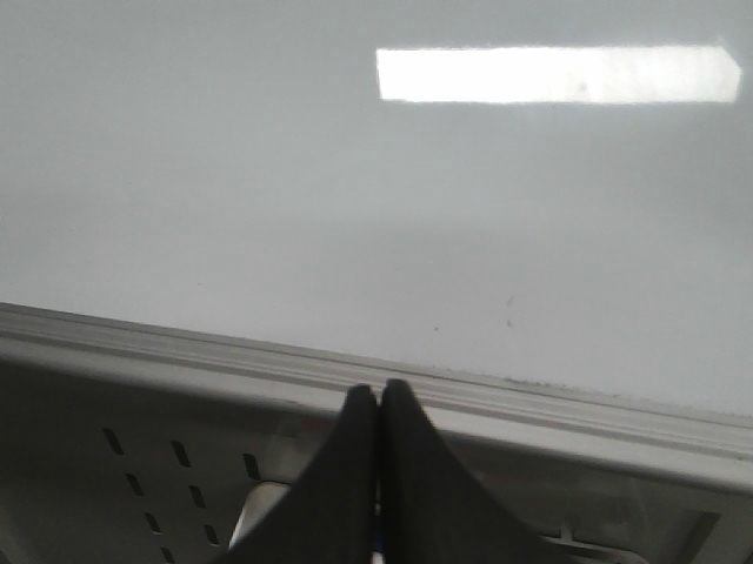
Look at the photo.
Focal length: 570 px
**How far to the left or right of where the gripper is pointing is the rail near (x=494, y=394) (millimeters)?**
39 millimeters right.

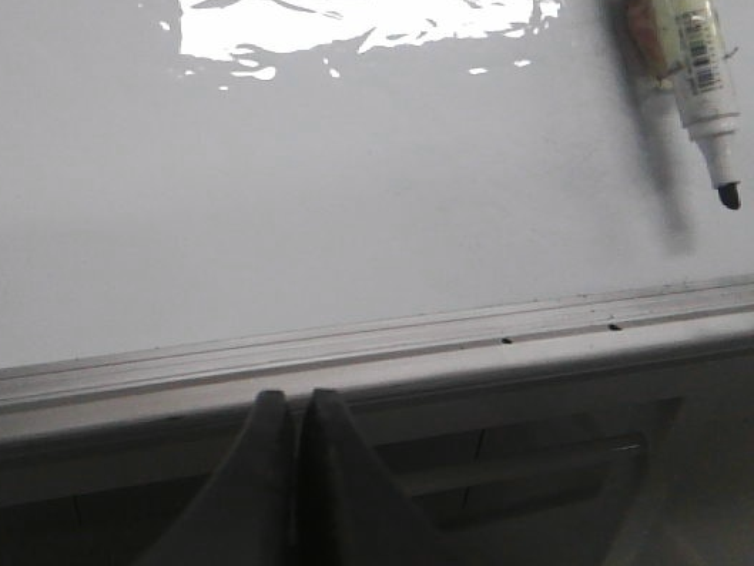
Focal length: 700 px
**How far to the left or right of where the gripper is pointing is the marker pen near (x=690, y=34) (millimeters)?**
121 millimeters right.

